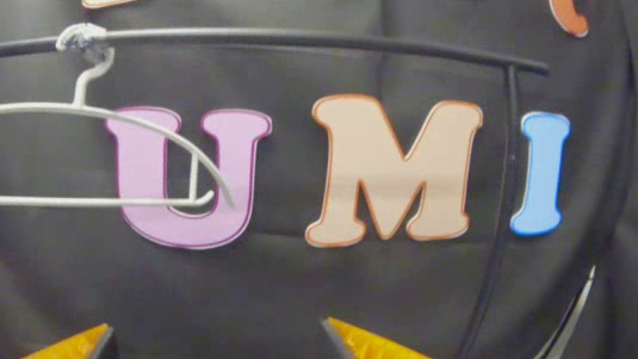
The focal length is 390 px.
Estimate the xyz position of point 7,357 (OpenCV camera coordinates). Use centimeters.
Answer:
(-63.5, 46.3, 53.2)

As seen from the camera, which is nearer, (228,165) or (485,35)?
(228,165)

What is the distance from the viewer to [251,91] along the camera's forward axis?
0.662 metres

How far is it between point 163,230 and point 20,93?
432mm

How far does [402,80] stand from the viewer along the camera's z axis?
0.698 metres

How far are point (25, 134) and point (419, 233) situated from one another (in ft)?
2.632

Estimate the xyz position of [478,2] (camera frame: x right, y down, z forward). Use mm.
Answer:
(402, -441, 739)

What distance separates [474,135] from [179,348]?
2.533 feet

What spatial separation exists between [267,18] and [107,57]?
0.430m

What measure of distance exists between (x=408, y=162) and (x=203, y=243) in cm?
42.1

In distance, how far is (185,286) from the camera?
2.214 ft

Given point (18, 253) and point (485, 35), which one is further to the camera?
point (485, 35)

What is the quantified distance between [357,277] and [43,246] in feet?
2.010

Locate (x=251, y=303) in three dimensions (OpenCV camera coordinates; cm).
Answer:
(-12.1, 27.5, 69.8)

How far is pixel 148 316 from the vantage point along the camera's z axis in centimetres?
66.3

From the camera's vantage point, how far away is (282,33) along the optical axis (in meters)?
0.337

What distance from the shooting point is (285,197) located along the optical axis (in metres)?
0.690

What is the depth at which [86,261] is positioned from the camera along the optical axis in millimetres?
623

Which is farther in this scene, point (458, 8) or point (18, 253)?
point (458, 8)

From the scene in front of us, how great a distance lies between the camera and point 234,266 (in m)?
0.689

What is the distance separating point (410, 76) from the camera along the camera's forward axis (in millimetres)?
701
